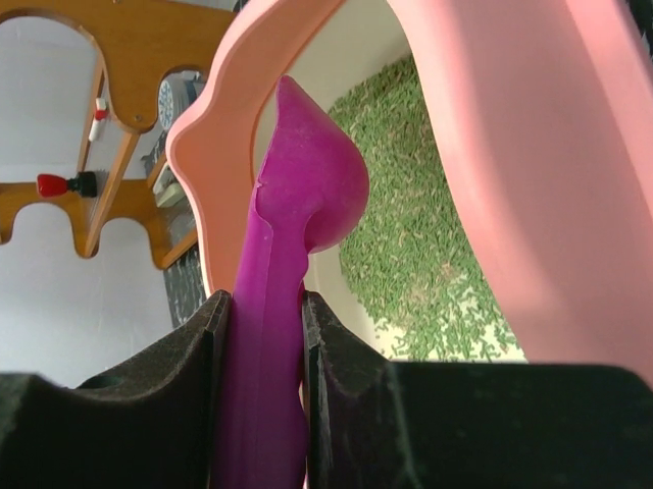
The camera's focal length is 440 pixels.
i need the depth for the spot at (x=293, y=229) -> 0.154 meters
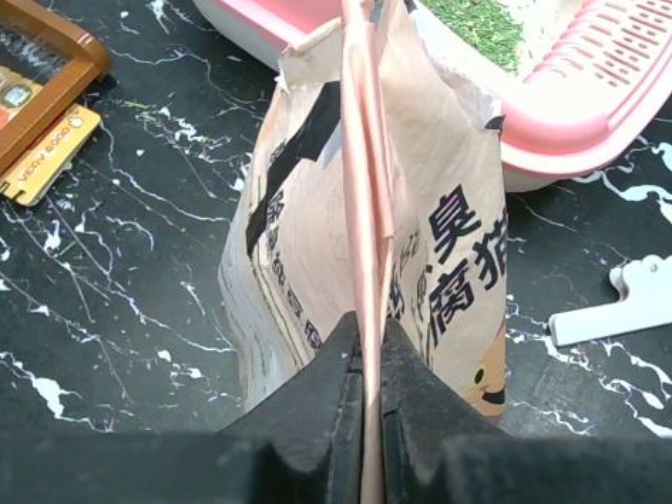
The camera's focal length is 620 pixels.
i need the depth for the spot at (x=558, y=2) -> 0.498 meters
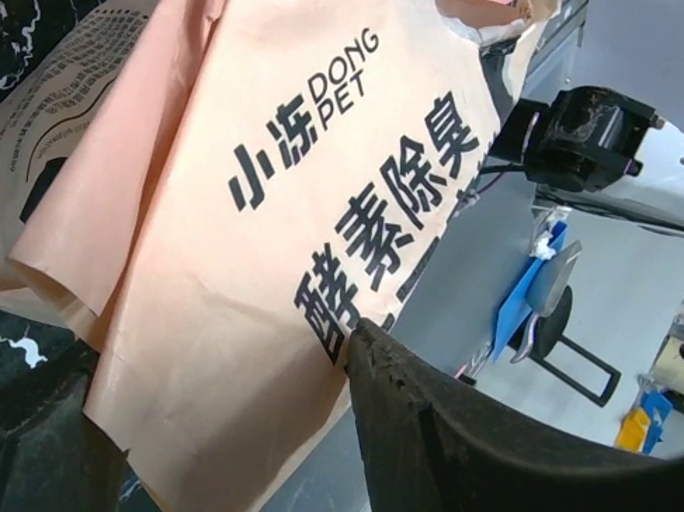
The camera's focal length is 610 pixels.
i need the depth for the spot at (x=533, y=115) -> 0.599 meters
